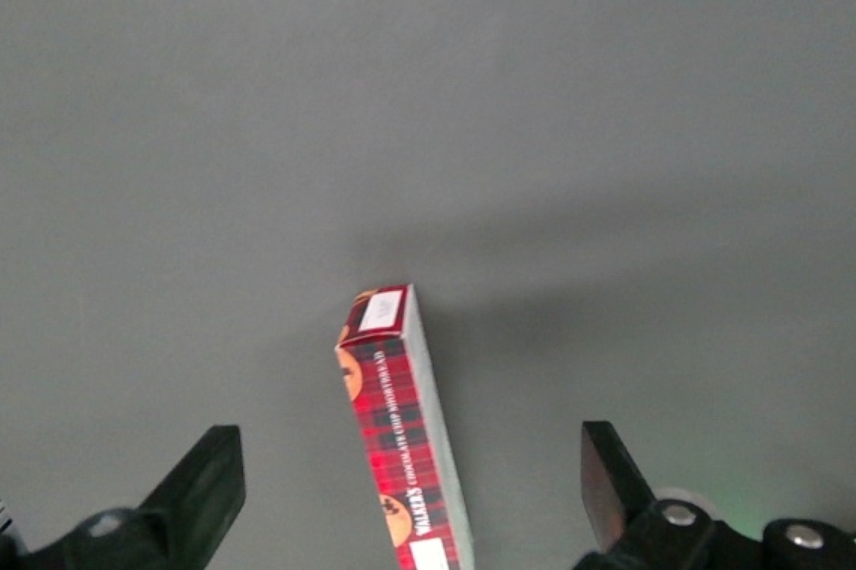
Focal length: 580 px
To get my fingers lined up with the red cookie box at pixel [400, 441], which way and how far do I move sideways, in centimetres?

Left 2.0 centimetres

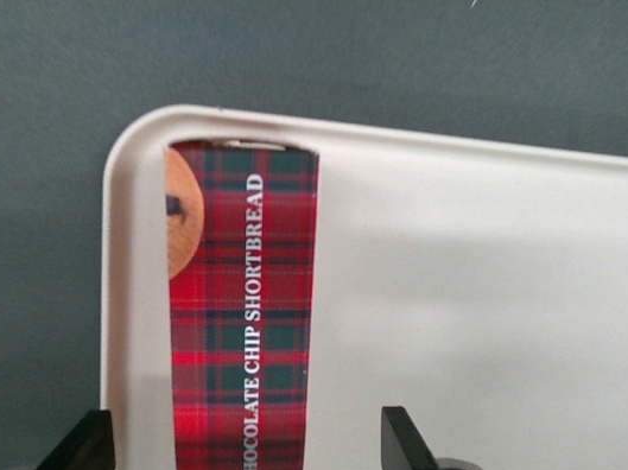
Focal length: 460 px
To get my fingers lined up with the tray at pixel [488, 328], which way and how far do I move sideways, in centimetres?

Right 11.0 centimetres

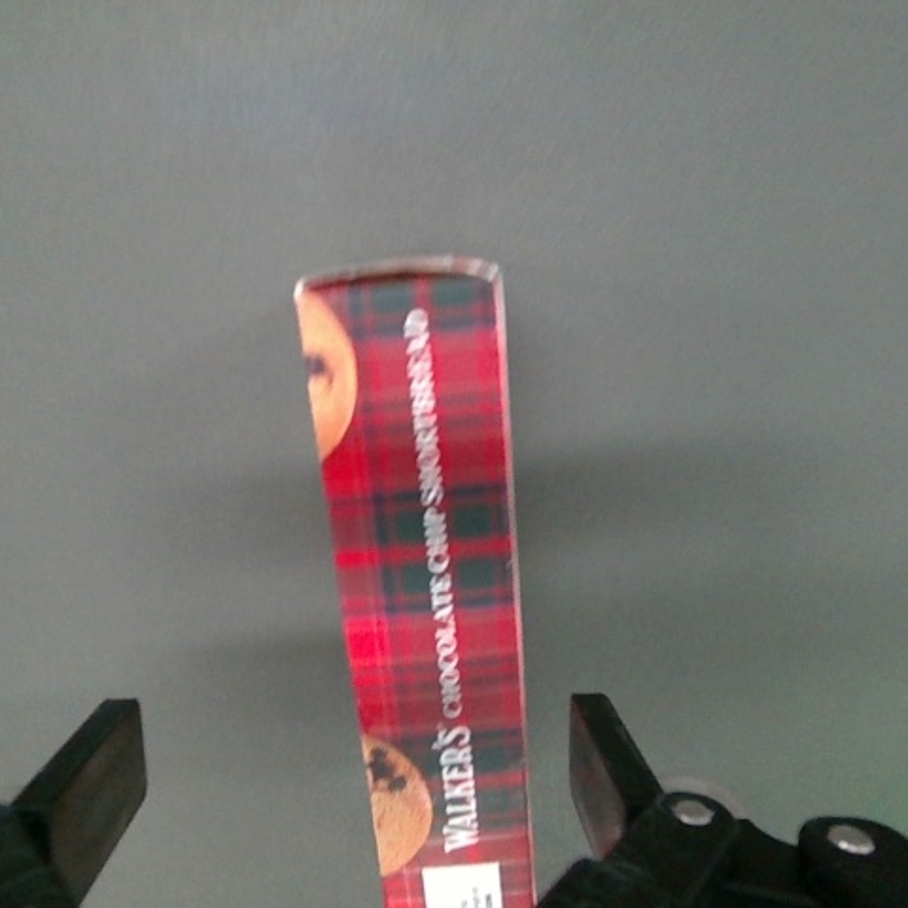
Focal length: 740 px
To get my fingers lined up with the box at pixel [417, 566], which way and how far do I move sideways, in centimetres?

Right 1.5 centimetres

